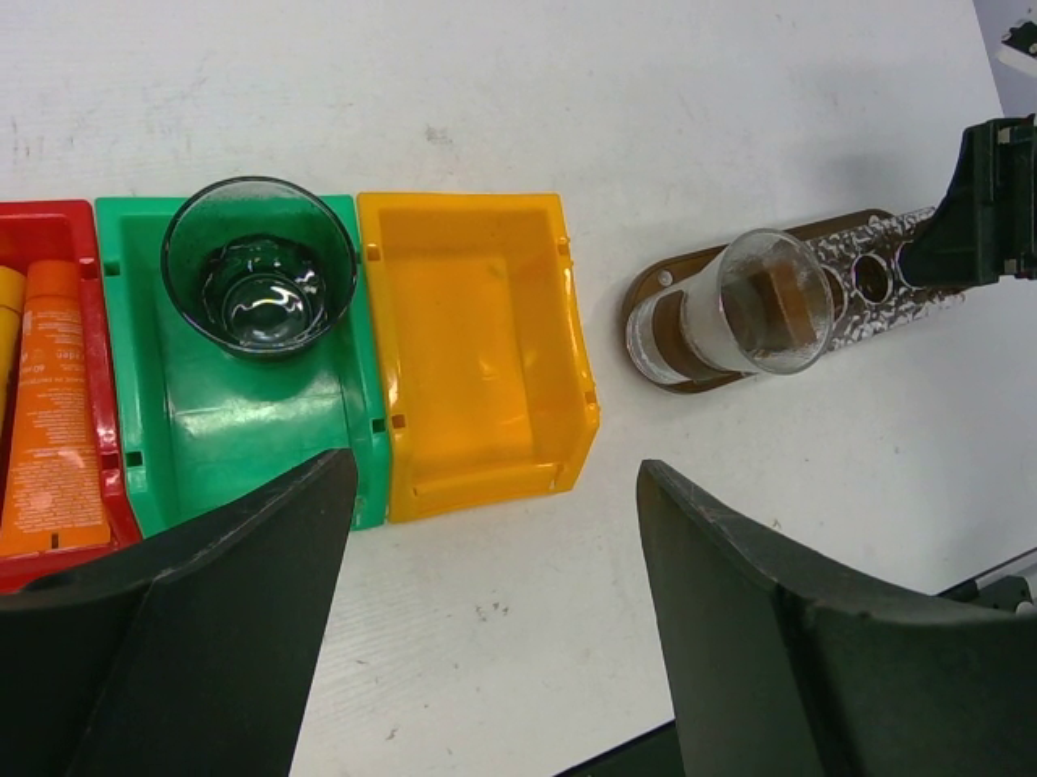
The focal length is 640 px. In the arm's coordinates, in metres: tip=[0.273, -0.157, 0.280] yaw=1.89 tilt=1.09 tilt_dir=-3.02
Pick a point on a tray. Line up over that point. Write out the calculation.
Tray: at (217, 424)
Spot straight below the gripper: (373, 485)
Gap right in the image ≈ -0.083 m
Gap up in the image ≈ 0.034 m
Image right, in the arm's axes = (cos(yaw), sin(yaw)) = (cos(1.89), sin(1.89)) = (-0.314, 0.949)
Image up, in the arm's axes = (-sin(yaw), cos(yaw)) = (-0.949, -0.314)
Move = gap right · image right + gap up · image up = -0.083 · (-0.314, 0.949) + 0.034 · (-0.949, -0.314) = (-0.006, -0.089) m
Goal = tip + move = (0.273, -0.157) + (-0.006, -0.089) = (0.267, -0.246) m
Distance to move = √((-0.006)² + (-0.089)²) = 0.089 m
Already lined up (within 0.02 m)? 0.089 ≥ 0.02, so no
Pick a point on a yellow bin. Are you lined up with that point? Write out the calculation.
Yellow bin: at (488, 381)
Spot straight below the gripper: (373, 485)
Gap right in the image ≈ 0.080 m
Gap up in the image ≈ 0.071 m
Image right, in the arm's axes = (cos(yaw), sin(yaw)) = (cos(1.89), sin(1.89)) = (-0.314, 0.949)
Image up, in the arm's axes = (-sin(yaw), cos(yaw)) = (-0.949, -0.314)
Move = gap right · image right + gap up · image up = 0.080 · (-0.314, 0.949) + 0.071 · (-0.949, -0.314) = (-0.092, 0.054) m
Goal = tip + move = (0.273, -0.157) + (-0.092, 0.054) = (0.181, -0.103) m
Distance to move = √((-0.092)² + 0.054²) = 0.107 m
Lined up (within 0.02 m)? 0.107 ≥ 0.02, so no
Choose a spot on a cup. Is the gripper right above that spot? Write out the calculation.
Cup: at (256, 254)
Spot straight below the gripper: (373, 485)
Gap right in the image ≈ -0.066 m
Gap up in the image ≈ 0.117 m
Image right, in the arm's axes = (cos(yaw), sin(yaw)) = (cos(1.89), sin(1.89)) = (-0.314, 0.949)
Image up, in the arm's axes = (-sin(yaw), cos(yaw)) = (-0.949, -0.314)
Move = gap right · image right + gap up · image up = -0.066 · (-0.314, 0.949) + 0.117 · (-0.949, -0.314) = (-0.090, -0.099) m
Goal = tip + move = (0.273, -0.157) + (-0.090, -0.099) = (0.183, -0.256) m
Distance to move = √((-0.090)² + (-0.099)²) = 0.134 m
Lined up (within 0.02 m)? 0.134 ≥ 0.02, so no
